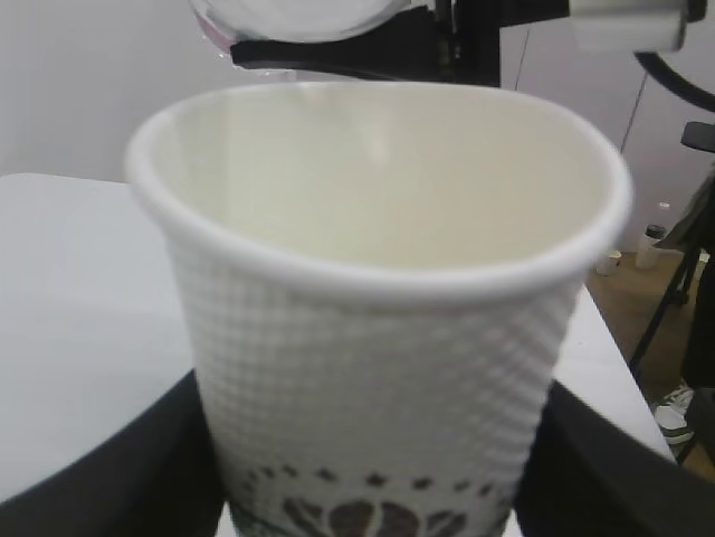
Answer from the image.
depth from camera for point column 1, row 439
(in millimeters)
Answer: 301 millimeters
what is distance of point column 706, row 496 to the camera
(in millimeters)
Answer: 65 millimeters
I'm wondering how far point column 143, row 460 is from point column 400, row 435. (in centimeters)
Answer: 3.4 centimeters
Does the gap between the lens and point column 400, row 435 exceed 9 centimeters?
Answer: No
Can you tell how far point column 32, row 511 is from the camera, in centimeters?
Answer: 6.3 centimeters
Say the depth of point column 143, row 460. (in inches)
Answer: 2.9 inches
